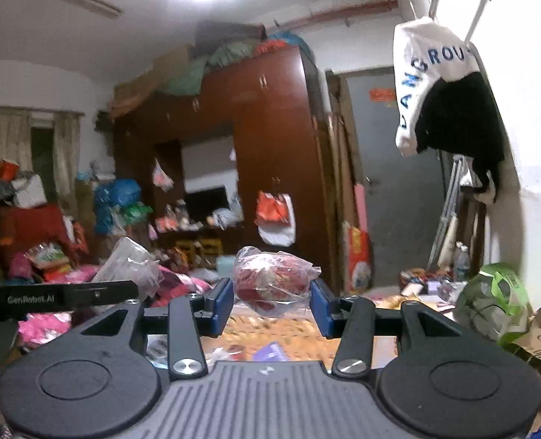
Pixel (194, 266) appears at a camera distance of 271.7cm.
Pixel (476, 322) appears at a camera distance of 66.0cm.
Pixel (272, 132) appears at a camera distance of 233.8cm.
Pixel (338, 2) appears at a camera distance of 222.9cm.
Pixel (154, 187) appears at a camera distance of 297.9cm.
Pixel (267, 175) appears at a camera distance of 241.4cm.
